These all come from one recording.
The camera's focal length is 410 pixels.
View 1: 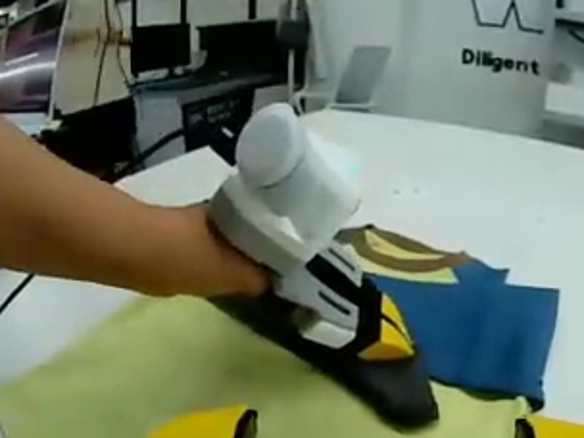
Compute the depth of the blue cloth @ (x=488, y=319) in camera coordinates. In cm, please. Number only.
30.7
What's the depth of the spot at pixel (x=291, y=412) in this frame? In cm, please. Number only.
25.4
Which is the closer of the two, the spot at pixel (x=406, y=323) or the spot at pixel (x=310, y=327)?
spot at pixel (x=310, y=327)
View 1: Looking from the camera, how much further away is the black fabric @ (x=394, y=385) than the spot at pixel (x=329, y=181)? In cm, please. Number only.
5.1
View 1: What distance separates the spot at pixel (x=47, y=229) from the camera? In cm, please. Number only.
17.7
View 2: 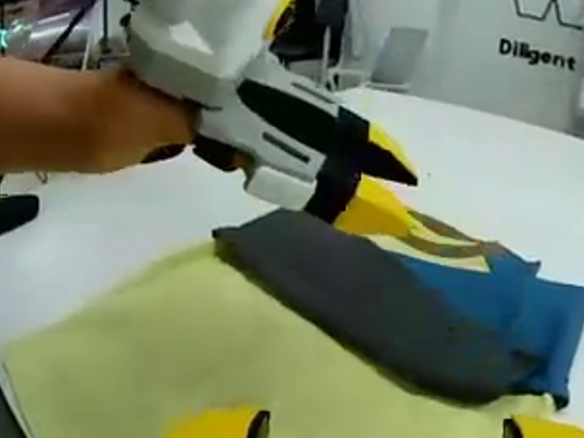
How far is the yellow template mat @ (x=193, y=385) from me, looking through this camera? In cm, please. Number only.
25.8
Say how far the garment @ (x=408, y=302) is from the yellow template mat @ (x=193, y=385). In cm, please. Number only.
18.4
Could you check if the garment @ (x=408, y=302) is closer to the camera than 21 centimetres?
no
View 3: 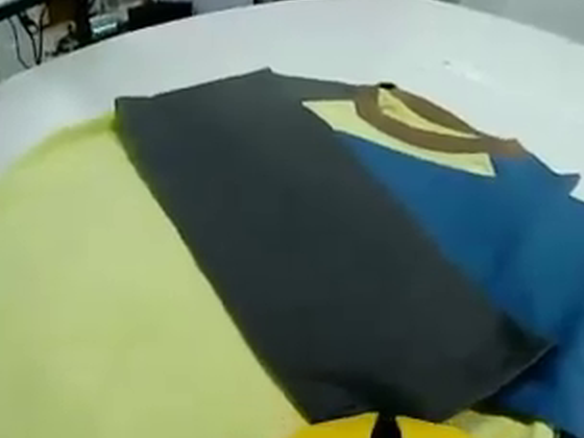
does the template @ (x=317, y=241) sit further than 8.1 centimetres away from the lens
yes
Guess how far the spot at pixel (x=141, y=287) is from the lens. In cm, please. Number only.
16.8
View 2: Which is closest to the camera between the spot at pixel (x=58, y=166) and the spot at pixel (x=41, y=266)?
spot at pixel (x=58, y=166)
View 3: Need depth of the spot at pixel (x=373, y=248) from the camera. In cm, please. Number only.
17.5
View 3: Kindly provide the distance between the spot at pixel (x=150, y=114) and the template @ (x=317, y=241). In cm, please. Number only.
17.0
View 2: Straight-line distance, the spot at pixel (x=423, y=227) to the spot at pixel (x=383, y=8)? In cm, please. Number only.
245.9
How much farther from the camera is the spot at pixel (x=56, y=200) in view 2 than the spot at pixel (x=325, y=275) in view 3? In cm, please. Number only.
36.5
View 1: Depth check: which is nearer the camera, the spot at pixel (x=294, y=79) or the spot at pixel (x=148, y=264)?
spot at pixel (x=148, y=264)
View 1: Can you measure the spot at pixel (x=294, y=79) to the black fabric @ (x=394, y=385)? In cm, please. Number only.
273.4
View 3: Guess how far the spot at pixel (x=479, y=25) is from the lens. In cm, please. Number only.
66.0
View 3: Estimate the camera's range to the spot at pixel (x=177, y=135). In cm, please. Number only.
25.4
